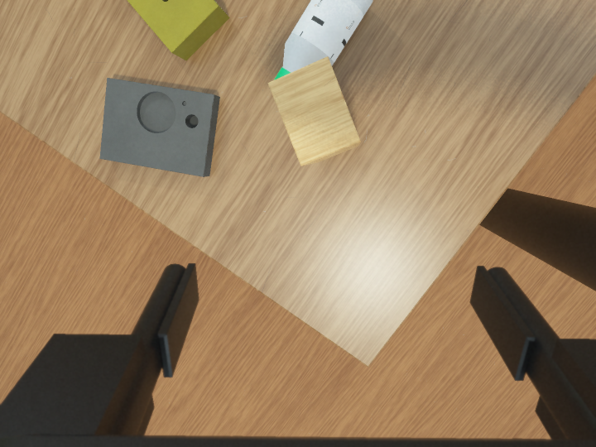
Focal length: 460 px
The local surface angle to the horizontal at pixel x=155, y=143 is 0 degrees.
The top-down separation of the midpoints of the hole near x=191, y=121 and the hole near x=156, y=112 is 1.5 inches.
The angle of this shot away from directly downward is 11 degrees.
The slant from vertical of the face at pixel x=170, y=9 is 90 degrees.
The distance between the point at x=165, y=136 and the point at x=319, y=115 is 8.2 inches.
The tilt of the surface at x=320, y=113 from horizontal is 0 degrees.
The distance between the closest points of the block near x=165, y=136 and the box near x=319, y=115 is 3.0 inches.
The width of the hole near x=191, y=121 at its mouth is 0.5 inches.
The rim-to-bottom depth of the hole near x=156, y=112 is 0.3 inches.
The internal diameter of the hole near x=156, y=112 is 1.6 inches.
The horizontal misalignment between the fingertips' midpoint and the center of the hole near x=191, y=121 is 6.7 inches.
